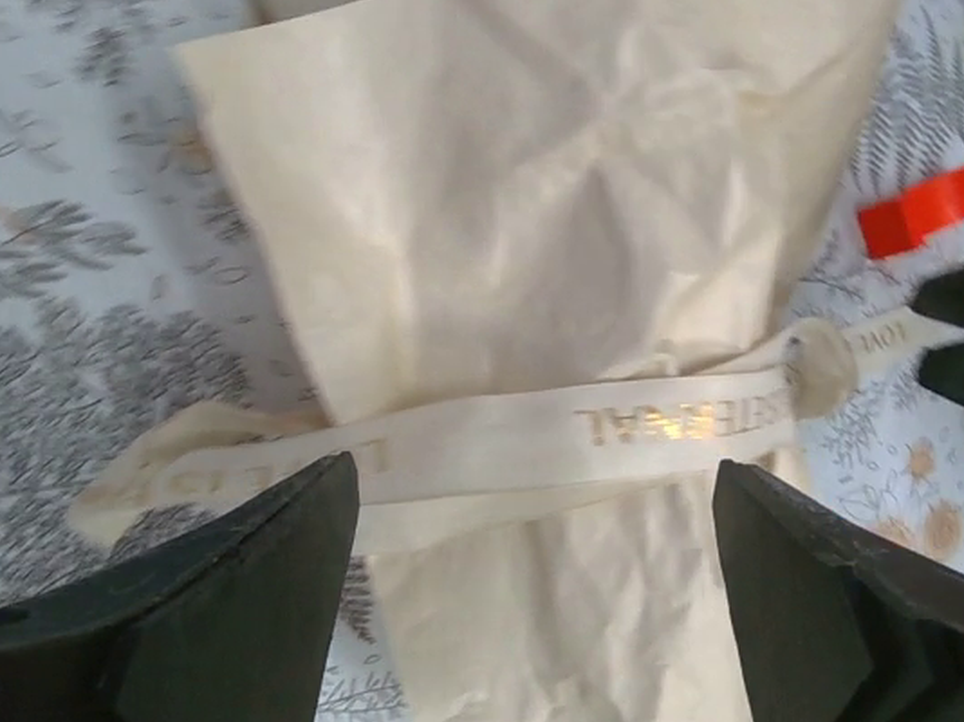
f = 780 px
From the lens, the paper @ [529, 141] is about 19.7 cm away.
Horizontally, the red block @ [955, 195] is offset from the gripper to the right.
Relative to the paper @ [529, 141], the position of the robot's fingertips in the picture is lower.
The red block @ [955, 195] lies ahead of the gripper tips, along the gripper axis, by 23.2 cm.
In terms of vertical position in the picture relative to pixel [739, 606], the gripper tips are further up.
